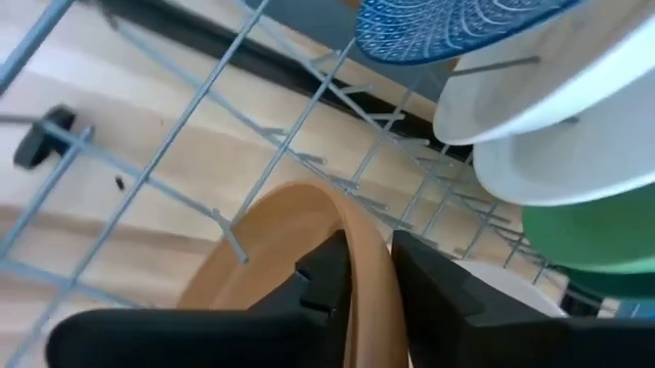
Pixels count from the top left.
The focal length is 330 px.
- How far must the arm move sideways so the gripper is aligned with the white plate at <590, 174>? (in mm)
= 130 to the right
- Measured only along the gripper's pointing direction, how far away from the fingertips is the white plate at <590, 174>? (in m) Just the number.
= 0.073
